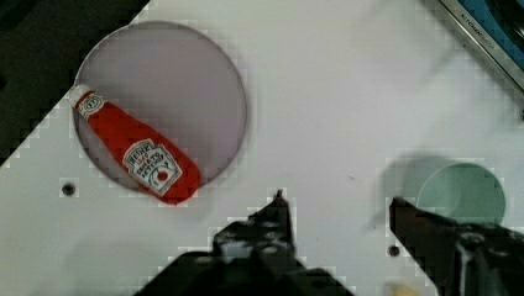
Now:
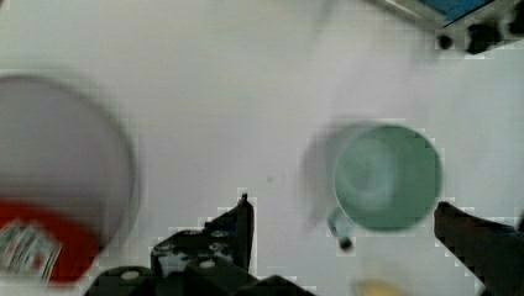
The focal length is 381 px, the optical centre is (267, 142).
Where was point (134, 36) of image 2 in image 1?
out of view
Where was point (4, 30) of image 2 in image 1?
out of view
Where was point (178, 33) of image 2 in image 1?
out of view
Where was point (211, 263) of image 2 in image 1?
on the gripper
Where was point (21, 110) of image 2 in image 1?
out of view
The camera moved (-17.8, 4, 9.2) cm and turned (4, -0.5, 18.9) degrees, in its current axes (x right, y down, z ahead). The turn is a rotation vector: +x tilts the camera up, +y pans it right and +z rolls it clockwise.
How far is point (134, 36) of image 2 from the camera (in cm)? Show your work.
Match in image 1: out of view, so can't triangulate
Estimated depth ~ 44.9 cm
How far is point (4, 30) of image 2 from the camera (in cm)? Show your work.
Match in image 1: out of view, so can't triangulate
Estimated depth ~ 44.1 cm
